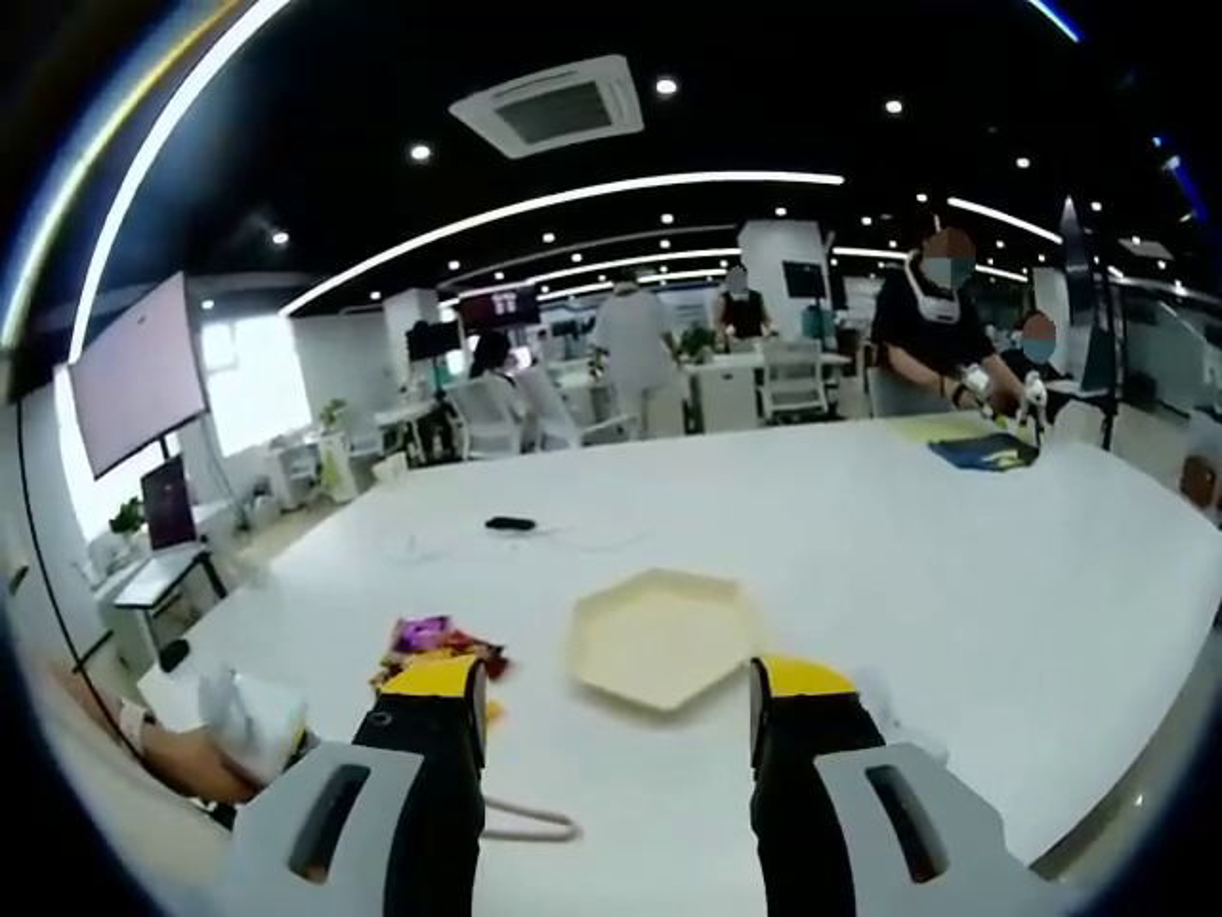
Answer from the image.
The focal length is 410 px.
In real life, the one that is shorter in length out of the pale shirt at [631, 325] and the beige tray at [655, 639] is the beige tray.
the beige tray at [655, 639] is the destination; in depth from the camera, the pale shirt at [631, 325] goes closer
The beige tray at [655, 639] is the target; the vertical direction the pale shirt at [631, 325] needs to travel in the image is down.
